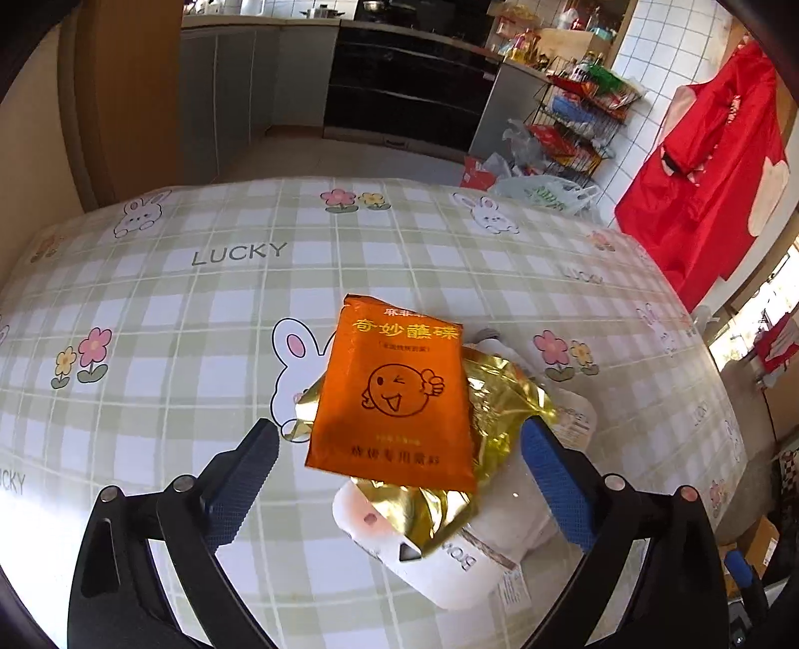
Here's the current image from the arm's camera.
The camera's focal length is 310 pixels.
<question>With an aperture of 3 centimetres, is the gripper wide enough for the orange sachet? Yes or no?</question>
<answer>No</answer>
<question>In camera terms, the target is the gold foil wrapper near 503,397: what left/right, up/down and forward/back move should the orange sachet near 392,415 make to get there?</question>
<answer>Right 6.1 centimetres / up 0.3 centimetres / forward 1.8 centimetres</answer>
